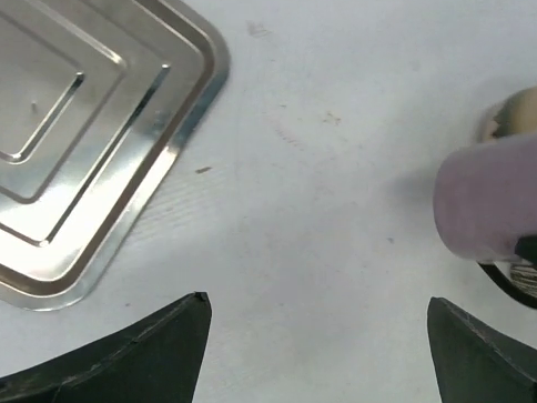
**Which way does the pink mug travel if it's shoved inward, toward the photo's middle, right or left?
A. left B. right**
A

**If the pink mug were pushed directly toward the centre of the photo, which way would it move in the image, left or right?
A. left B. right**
A

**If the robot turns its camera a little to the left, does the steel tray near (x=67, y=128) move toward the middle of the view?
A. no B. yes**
B

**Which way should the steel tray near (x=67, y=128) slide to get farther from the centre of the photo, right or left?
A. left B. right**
A

